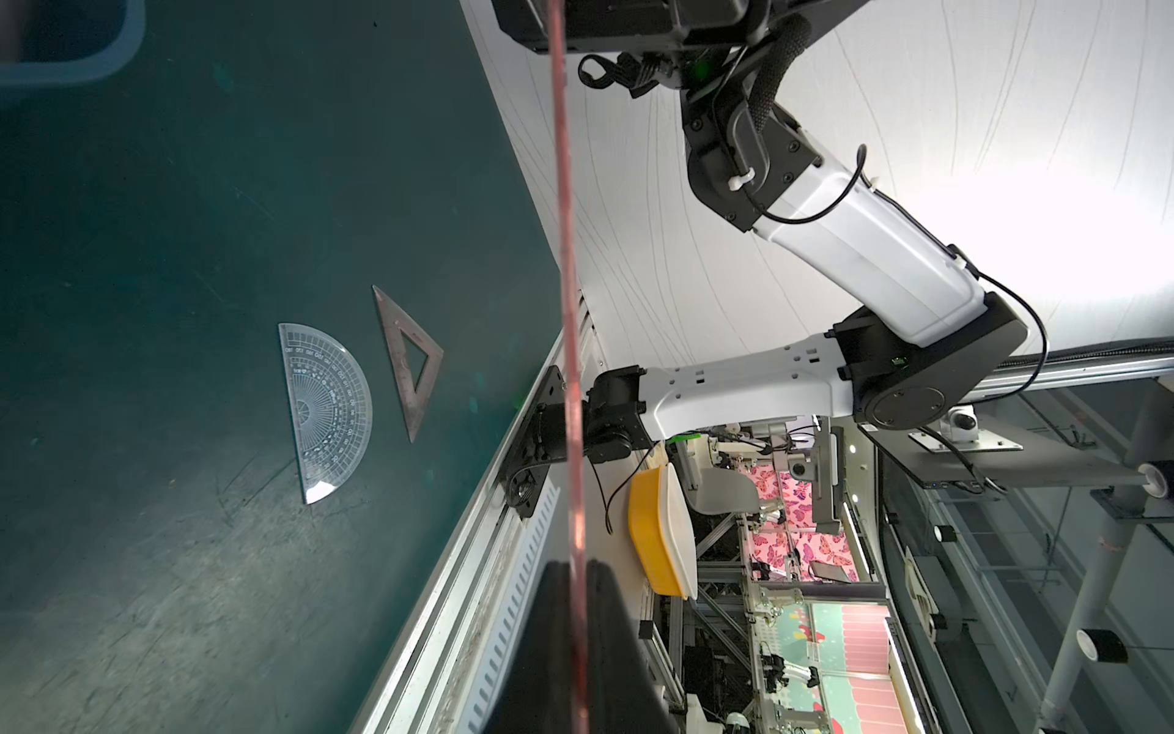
Determine the physical width of the semicircular protractor at (324,375). [millimeters]
Answer: 51
